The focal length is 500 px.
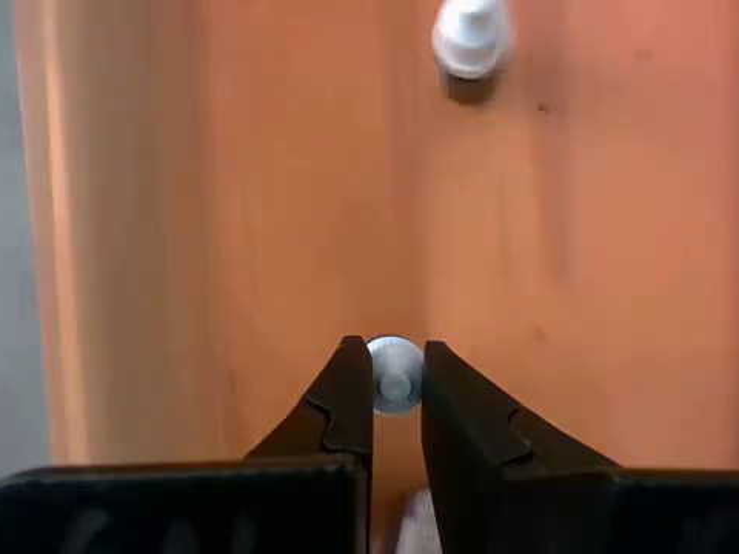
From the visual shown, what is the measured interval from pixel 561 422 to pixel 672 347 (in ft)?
0.127

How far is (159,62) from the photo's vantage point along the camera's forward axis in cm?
16.7

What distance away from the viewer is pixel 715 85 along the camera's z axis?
0.139 meters

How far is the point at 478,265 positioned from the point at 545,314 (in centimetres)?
2.5

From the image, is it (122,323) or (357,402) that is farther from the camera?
(122,323)

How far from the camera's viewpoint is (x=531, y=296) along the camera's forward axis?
0.497ft

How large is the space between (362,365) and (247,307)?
3.51 inches

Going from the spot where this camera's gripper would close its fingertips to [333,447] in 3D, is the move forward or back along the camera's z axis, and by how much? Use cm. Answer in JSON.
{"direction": "back", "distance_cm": 4.8}

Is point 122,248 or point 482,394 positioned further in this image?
point 122,248

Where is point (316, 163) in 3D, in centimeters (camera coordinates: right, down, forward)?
(-1.7, -3.7, 16.2)

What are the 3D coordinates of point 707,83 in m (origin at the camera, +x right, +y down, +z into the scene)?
(0.095, -0.054, 0.140)

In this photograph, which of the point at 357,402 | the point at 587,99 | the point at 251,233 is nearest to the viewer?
the point at 357,402

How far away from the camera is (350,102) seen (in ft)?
0.522

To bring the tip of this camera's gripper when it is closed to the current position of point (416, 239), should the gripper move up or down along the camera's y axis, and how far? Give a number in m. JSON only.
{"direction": "up", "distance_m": 0.032}

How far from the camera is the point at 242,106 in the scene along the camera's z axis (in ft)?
0.544

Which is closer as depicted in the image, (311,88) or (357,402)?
(357,402)

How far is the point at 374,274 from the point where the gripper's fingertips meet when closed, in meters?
0.055

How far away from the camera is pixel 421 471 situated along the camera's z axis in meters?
0.159

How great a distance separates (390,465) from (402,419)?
1.6 centimetres

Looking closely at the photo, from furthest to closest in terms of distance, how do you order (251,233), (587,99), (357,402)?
1. (251,233)
2. (587,99)
3. (357,402)

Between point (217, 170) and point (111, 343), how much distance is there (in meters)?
0.067

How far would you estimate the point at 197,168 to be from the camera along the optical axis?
17.0 cm

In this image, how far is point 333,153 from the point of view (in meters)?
0.161

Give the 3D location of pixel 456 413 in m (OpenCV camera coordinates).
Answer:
(0.013, 0.020, 0.074)

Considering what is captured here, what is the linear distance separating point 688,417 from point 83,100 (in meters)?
0.209

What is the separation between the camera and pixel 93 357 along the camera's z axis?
15.9cm

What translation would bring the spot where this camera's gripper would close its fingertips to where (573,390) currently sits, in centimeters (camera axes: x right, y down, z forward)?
(5.3, 1.4, 4.1)
